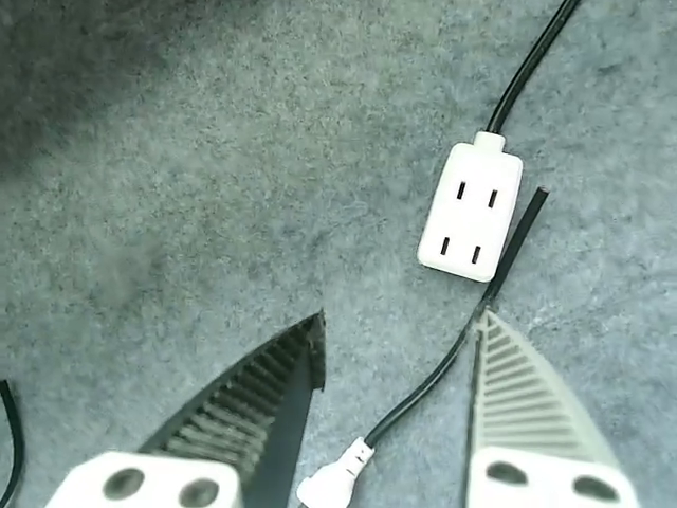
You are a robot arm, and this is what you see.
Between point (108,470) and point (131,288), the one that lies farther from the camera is point (131,288).
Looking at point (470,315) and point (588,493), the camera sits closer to point (588,493).
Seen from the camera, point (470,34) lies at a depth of 0.194 m.
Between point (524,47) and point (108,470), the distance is 0.198 m.
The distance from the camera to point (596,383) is 0.195 m.
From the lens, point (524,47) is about 0.191 m away.
